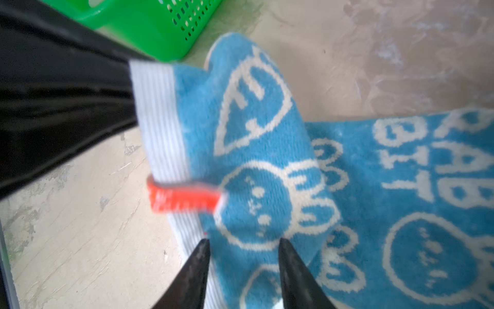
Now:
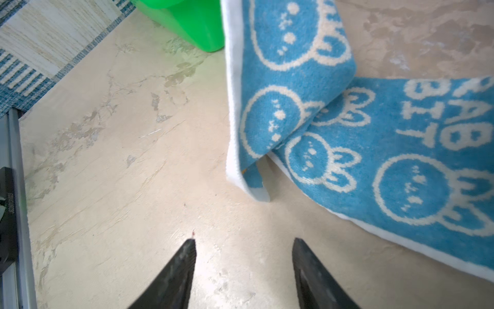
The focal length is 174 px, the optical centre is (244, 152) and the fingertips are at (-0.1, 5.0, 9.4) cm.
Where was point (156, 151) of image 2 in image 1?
[128, 190]
